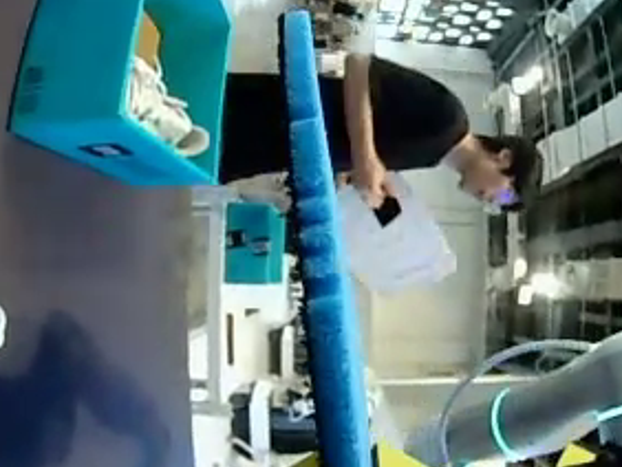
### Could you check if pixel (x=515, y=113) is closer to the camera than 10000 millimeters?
yep

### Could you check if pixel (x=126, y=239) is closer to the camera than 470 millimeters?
nope

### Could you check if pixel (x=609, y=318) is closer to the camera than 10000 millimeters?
yep

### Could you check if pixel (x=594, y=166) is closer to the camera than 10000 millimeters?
yep

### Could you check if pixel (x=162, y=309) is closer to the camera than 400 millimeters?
nope

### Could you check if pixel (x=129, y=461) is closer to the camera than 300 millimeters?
nope

